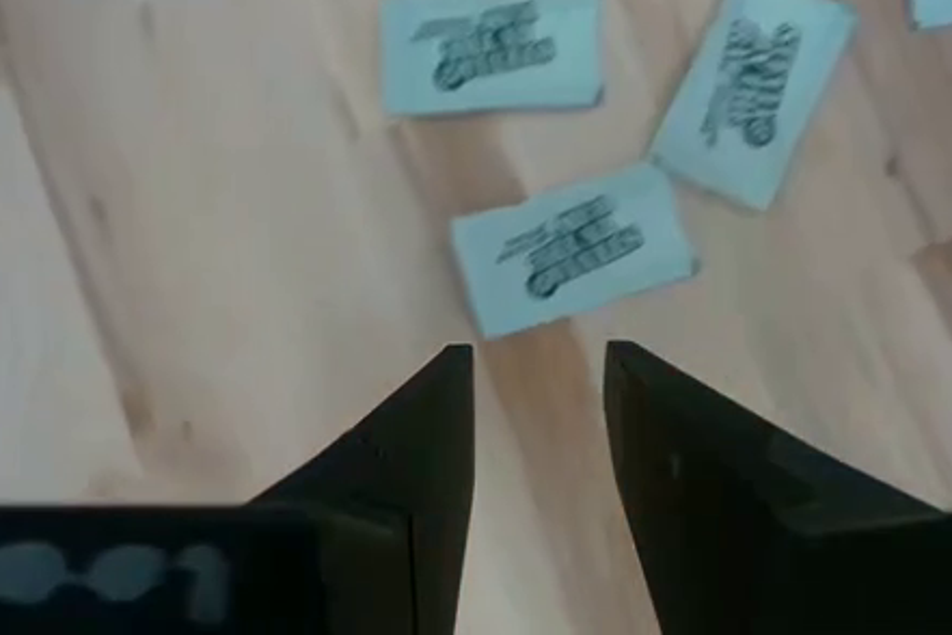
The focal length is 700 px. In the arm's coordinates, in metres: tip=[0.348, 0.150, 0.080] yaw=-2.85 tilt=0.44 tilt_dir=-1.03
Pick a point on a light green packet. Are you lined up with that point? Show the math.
Light green packet: pixel (560, 253)
Where the gripper would land: (556, 346)
Error right in the picture ≈ 0.001 m
Error up in the picture ≈ 0.026 m
Picture right, in the arm's axes = (cos(yaw), sin(yaw)) = (cos(-2.85), sin(-2.85)) = (-0.958, -0.287)
Picture up, in the arm's axes = (-sin(yaw), cos(yaw)) = (0.287, -0.958)
Move = error right · picture right + error up · picture up = 0.001 · (-0.958, -0.287) + 0.026 · (0.287, -0.958) = (0.007, -0.025) m
Goal = tip + move = (0.348, 0.150) + (0.007, -0.025) = (0.355, 0.125) m
Distance to move = √(0.007² + (-0.025)²) = 0.026 m
Lined up (within 0.02 m)? 0.026 ≥ 0.02, so no
